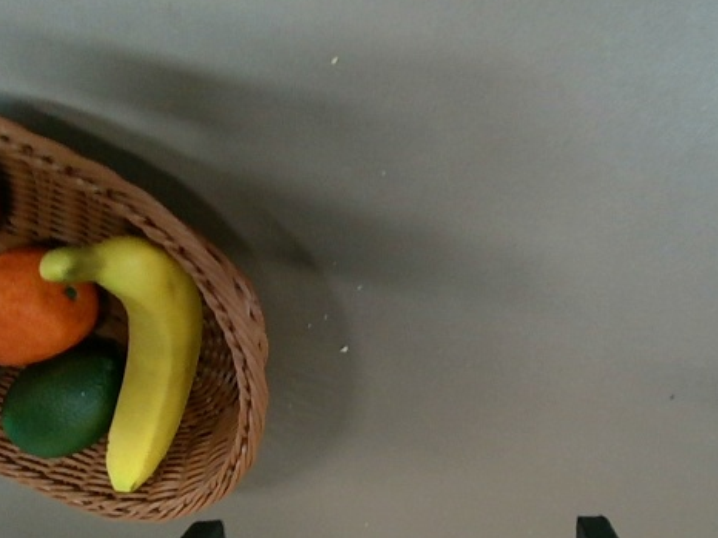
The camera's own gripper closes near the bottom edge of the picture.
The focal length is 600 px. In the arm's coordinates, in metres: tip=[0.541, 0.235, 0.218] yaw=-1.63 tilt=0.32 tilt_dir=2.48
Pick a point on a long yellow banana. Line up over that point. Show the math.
Long yellow banana: pixel (157, 295)
Where the gripper would land: (486, 278)
Offset right in the image ≈ -0.175 m
Offset up in the image ≈ 0.005 m (measured in the arm's xy plane; from this camera angle, the point appears below the landing spot)
Image right, in the arm's axes = (cos(yaw), sin(yaw)) = (cos(-1.63), sin(-1.63)) = (-0.059, -0.998)
Image up, in the arm's axes = (-sin(yaw), cos(yaw)) = (0.998, -0.059)
Move = offset right × image right + offset up × image up = -0.175 × (-0.059, -0.998) + 0.005 × (0.998, -0.059) = (0.015, 0.174) m
Goal = tip + move = (0.541, 0.235) + (0.015, 0.174) = (0.556, 0.409) m
Distance to move = √(0.015² + 0.174²) = 0.175 m
Lined up to begin with (within 0.02 m)? 0.175 ≥ 0.02, so no
